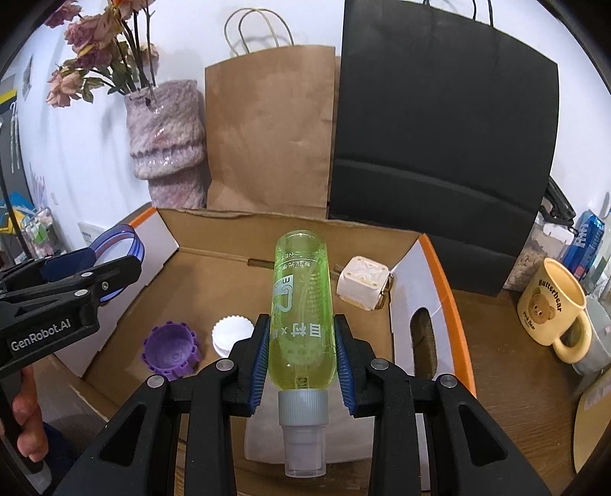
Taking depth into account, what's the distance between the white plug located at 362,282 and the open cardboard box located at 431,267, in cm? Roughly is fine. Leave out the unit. 7
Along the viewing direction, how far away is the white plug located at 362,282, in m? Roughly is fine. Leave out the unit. 0.21
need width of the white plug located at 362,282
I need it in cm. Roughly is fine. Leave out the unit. 4
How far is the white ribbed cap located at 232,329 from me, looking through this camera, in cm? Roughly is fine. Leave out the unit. 18
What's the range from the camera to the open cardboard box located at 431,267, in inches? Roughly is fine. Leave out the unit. 7
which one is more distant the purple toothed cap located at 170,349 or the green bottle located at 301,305 purple toothed cap
